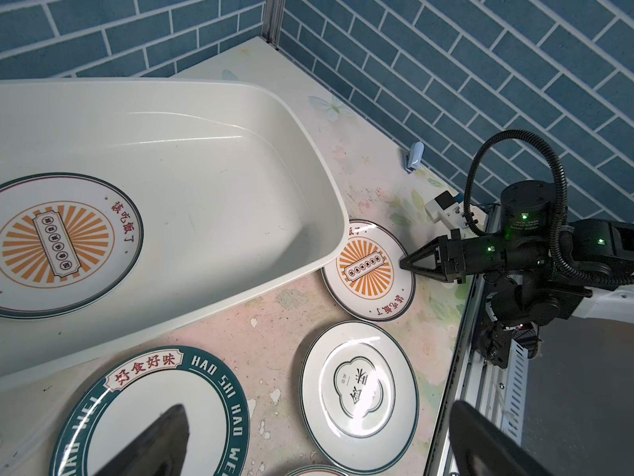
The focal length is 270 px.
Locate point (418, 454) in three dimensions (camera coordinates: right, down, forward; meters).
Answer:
(0.144, 0.286, 0.354)

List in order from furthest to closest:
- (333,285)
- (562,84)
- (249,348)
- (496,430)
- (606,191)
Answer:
1. (606,191)
2. (562,84)
3. (333,285)
4. (249,348)
5. (496,430)

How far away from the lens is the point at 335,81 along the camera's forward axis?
75.2 centimetres

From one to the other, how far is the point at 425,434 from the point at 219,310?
341 mm

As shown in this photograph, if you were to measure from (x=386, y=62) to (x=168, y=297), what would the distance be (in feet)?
2.17

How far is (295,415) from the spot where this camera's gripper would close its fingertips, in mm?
287

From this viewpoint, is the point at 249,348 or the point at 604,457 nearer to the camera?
the point at 249,348

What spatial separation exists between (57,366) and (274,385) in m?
0.22

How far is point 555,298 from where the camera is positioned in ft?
1.25

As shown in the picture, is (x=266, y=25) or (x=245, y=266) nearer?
(x=245, y=266)

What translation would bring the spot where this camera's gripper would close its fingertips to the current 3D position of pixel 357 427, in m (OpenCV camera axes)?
(0.056, 0.180, 0.253)

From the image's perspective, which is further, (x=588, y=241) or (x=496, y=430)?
(x=588, y=241)

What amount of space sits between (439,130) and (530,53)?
0.647ft

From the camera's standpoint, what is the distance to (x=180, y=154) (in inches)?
17.64

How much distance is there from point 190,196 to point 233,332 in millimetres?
209

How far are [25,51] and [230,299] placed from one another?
399 mm

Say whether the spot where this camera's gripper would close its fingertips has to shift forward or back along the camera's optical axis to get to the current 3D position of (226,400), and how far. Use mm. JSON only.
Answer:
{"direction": "forward", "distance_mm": 216}

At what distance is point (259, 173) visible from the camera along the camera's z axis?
0.48 meters

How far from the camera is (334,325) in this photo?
15.54 inches

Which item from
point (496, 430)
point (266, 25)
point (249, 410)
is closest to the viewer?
point (496, 430)

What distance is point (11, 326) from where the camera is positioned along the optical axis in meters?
0.28

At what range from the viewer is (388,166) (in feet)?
2.07

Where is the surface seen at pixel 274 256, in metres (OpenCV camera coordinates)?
(-0.068, 0.029, 0.421)

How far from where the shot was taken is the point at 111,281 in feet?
1.04

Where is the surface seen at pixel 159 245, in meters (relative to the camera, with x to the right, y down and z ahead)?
(-0.219, 0.011, 0.372)

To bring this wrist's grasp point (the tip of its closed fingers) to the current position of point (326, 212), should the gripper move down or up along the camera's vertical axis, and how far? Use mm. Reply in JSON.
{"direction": "up", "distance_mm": 94}

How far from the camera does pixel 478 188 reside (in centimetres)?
71.8
